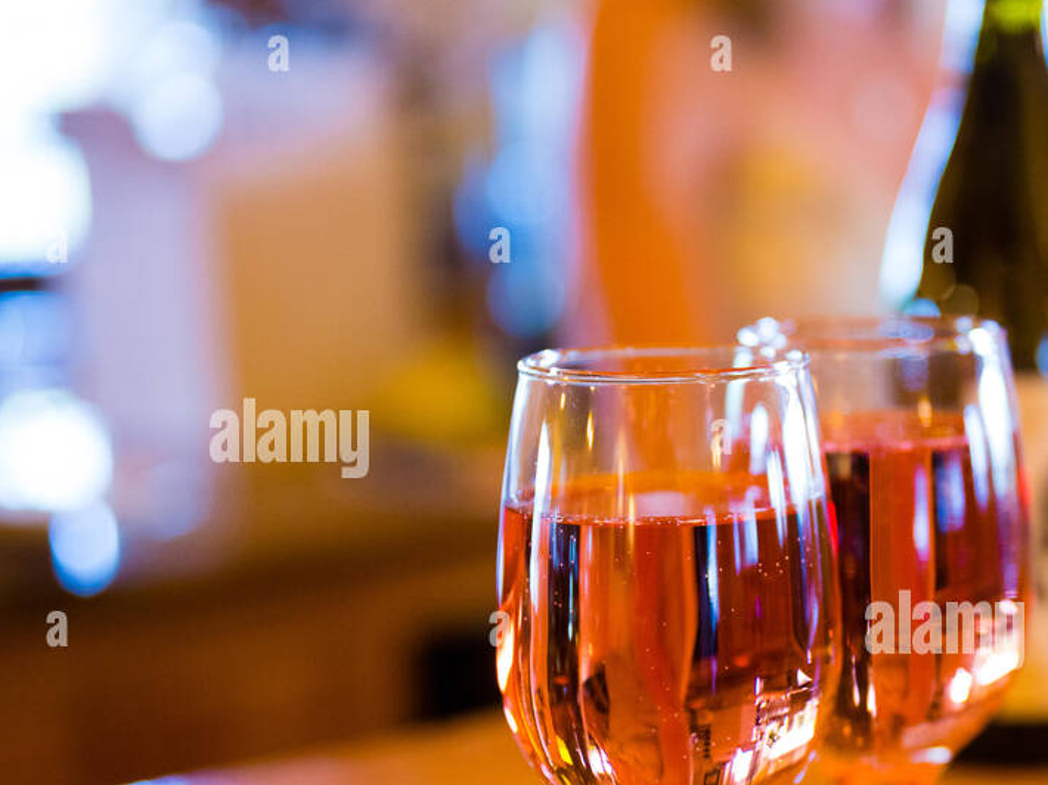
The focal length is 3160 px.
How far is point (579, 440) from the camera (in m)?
0.596
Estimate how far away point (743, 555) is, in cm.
59.3
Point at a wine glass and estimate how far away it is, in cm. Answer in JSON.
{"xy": [670, 710], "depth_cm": 58.7}
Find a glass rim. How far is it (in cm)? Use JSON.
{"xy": [700, 369], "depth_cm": 60.9}
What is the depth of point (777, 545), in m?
0.597
